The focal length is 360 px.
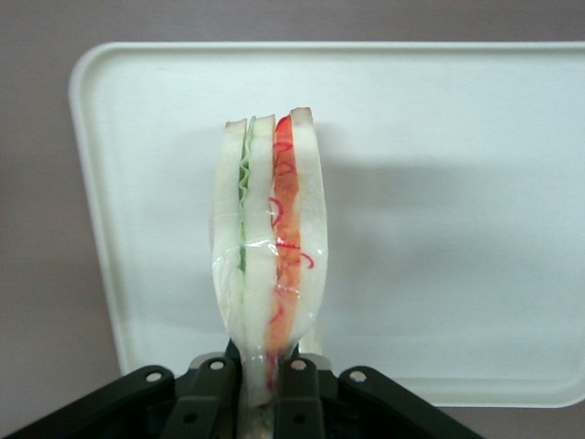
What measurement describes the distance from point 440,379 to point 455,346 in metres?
0.033

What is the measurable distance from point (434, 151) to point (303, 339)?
15.7cm

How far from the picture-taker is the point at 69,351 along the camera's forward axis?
0.291m

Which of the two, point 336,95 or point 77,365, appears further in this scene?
point 77,365

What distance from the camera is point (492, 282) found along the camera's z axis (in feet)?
0.856

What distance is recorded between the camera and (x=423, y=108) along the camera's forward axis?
0.224m

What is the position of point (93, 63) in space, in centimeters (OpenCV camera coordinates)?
(-12.4, -9.9, 21.6)

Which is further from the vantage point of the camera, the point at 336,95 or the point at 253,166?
the point at 336,95

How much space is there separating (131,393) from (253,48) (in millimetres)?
193

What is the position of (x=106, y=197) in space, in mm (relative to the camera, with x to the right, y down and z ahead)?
(-131, -19, 245)

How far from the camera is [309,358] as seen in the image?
0.129m

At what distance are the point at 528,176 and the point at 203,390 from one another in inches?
9.47

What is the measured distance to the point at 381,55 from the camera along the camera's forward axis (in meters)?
0.215

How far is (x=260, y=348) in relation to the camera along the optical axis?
0.127 m

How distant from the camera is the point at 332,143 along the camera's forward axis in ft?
0.759

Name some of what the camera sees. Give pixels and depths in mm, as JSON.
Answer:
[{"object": "sandwich", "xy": [270, 257], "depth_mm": 144}]

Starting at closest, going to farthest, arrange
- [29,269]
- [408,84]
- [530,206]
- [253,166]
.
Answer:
[253,166], [408,84], [530,206], [29,269]

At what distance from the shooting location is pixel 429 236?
0.249 m
